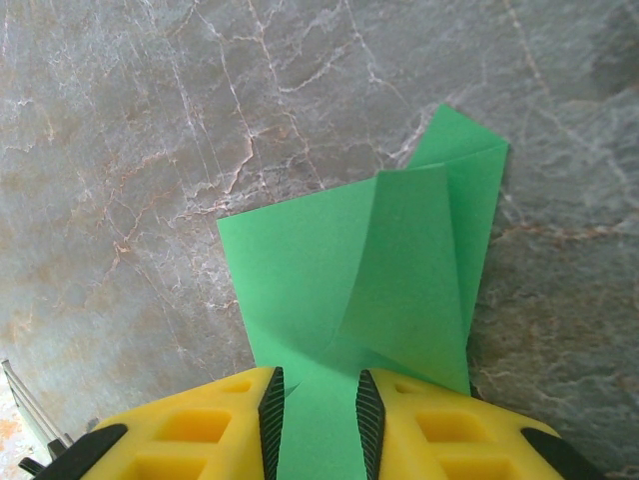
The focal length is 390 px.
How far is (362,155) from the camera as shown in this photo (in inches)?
3.00

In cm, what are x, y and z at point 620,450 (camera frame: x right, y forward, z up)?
(4.7, 6.1, -3.4)

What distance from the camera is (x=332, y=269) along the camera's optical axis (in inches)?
3.46

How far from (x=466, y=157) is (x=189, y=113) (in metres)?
0.079

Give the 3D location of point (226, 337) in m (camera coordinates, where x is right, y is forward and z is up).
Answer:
(-0.032, 0.129, -0.033)

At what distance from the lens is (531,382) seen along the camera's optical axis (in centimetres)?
6.7

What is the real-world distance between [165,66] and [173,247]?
0.192ft

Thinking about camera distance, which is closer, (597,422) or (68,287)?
(597,422)

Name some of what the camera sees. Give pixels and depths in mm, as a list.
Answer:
- paper (399, 271): 76 mm

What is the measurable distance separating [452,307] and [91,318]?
0.219 meters

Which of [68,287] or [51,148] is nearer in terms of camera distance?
[51,148]

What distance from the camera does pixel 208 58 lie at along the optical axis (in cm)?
9.7

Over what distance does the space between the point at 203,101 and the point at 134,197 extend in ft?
0.198

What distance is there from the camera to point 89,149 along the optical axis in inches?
6.24

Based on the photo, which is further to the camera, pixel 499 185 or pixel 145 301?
pixel 145 301

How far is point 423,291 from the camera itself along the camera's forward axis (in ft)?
0.242

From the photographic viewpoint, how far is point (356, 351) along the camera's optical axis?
0.297ft

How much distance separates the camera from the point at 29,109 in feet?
0.626
